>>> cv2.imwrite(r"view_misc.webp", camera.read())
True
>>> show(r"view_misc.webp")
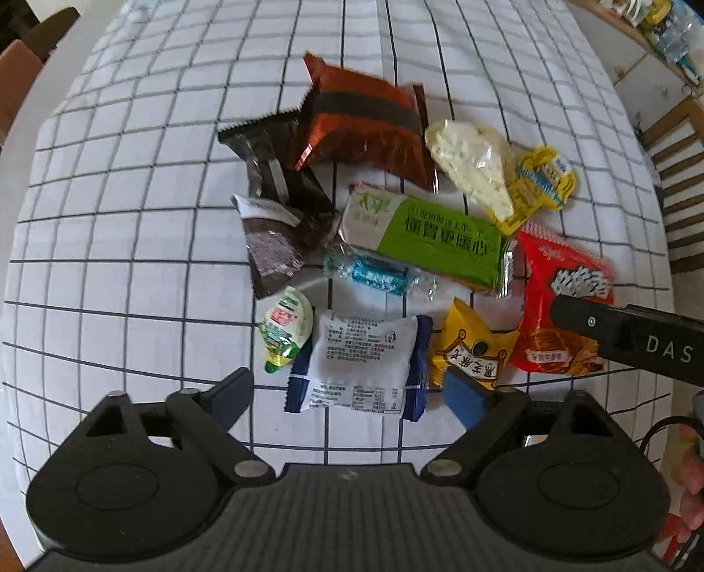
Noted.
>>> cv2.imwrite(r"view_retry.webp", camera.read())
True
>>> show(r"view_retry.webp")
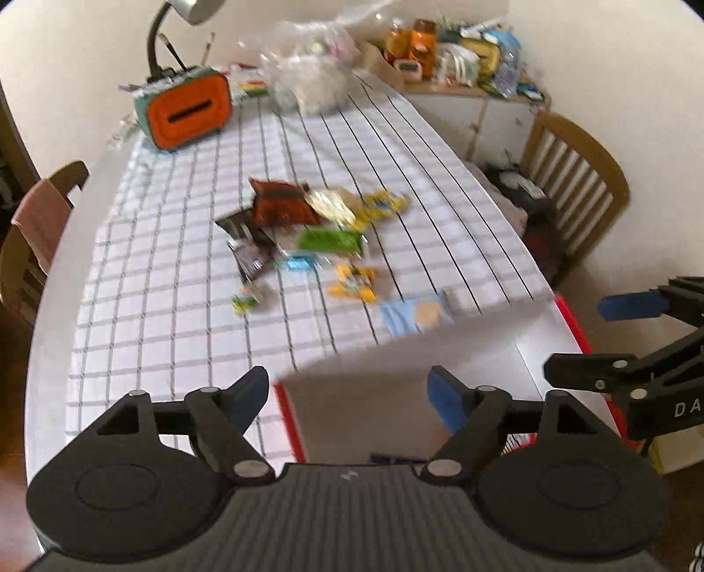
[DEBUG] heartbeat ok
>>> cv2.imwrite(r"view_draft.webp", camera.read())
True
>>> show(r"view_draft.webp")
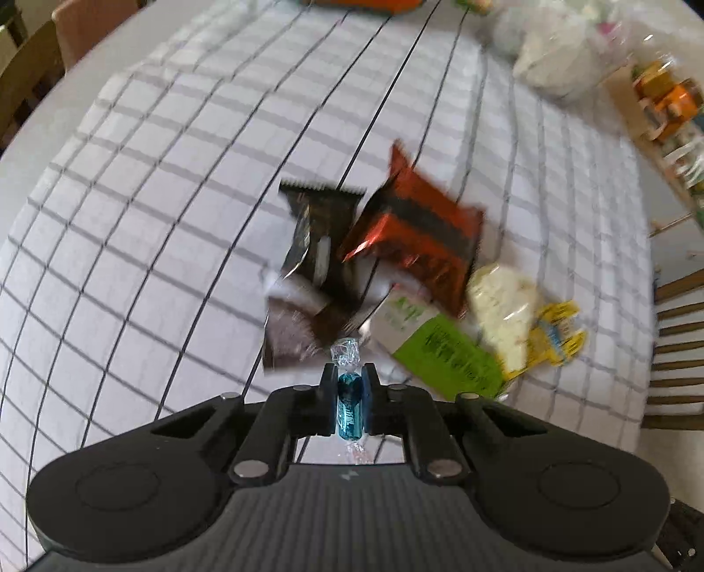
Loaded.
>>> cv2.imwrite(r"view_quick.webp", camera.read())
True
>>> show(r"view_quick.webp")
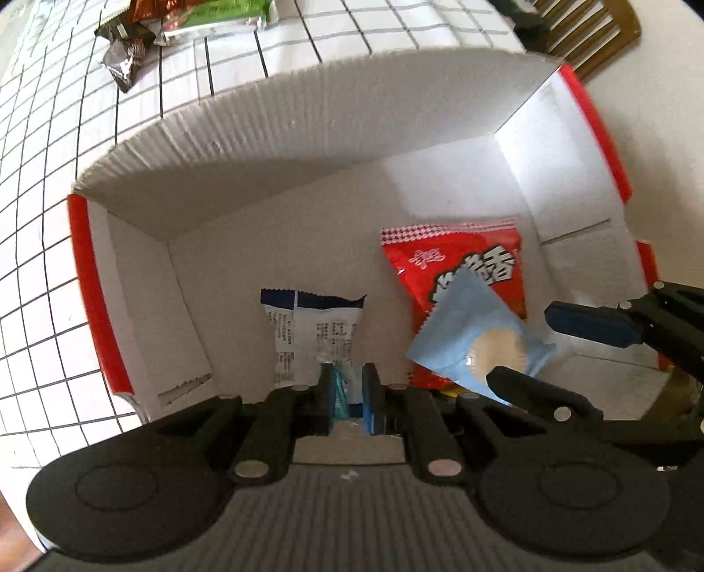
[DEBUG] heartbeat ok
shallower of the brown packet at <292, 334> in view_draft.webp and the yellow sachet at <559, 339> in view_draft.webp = The brown packet.
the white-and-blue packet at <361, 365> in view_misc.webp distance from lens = 7.3 inches.
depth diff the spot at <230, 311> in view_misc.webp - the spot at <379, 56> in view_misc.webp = -1.5 inches.
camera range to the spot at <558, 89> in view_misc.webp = 10.0 inches.
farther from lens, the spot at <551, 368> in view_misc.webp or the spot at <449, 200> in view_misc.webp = The spot at <449, 200> in view_misc.webp.
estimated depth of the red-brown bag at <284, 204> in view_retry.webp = 16.7 inches.
